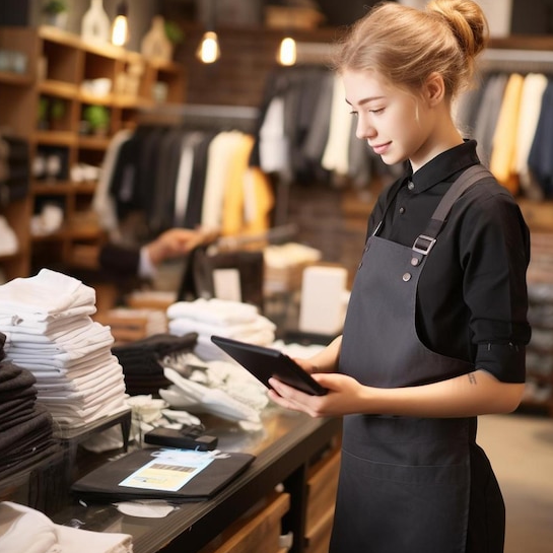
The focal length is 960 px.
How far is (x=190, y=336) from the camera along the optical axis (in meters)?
2.73

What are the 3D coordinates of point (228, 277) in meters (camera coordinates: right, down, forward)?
(-0.18, 0.00, 3.67)

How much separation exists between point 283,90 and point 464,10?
18.0 ft

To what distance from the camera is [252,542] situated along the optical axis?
212cm

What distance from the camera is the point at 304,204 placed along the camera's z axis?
7816 millimetres

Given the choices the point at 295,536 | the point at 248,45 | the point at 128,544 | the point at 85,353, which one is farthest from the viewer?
the point at 248,45

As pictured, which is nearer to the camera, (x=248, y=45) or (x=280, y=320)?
(x=280, y=320)

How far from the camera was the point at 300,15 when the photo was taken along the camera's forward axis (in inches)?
317

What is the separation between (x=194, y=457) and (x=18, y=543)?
67 cm

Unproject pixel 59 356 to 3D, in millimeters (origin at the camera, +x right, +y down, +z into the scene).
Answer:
(-430, 159, 1905)

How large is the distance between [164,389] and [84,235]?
516cm

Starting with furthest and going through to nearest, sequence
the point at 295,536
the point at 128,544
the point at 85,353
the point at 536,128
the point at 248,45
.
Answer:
the point at 248,45 → the point at 536,128 → the point at 295,536 → the point at 85,353 → the point at 128,544

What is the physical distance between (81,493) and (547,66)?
20.2 feet

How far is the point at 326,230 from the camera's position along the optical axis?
7.79 meters

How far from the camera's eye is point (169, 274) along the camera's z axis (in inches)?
262

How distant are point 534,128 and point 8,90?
3.65 m

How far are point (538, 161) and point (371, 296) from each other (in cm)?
514

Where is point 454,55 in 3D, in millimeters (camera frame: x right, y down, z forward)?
(333, -415, 1788)

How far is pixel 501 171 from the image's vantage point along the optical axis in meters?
6.69

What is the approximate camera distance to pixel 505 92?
680cm

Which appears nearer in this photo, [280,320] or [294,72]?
[280,320]

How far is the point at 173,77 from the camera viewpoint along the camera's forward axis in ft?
29.1

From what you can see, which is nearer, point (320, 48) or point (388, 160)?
point (388, 160)
